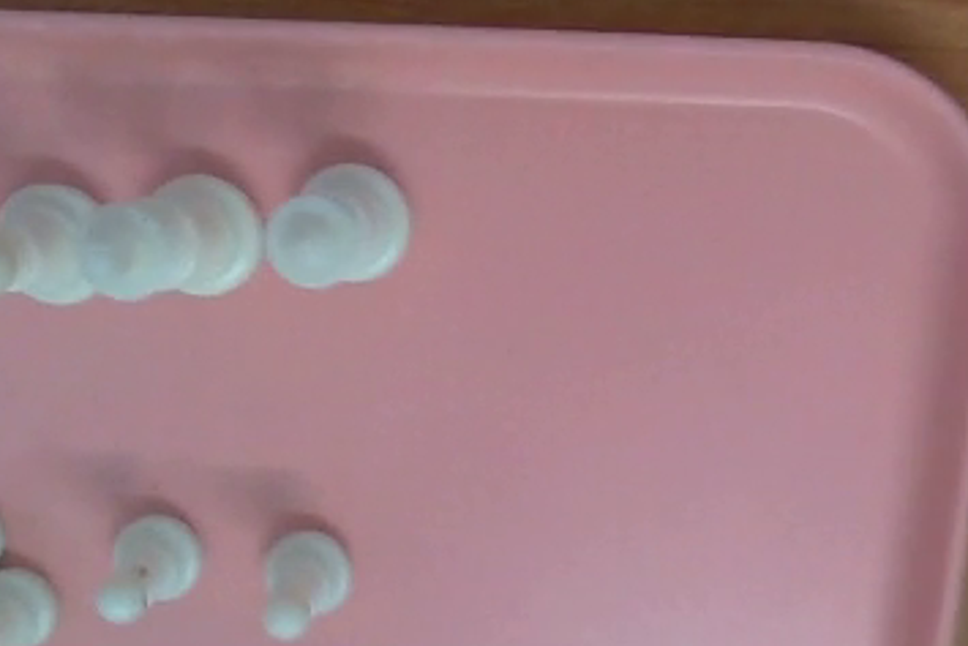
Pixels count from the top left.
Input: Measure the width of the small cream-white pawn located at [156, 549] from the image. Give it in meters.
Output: 0.02 m
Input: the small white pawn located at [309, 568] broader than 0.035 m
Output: No
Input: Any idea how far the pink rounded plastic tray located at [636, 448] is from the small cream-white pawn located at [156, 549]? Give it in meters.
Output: 0.09 m
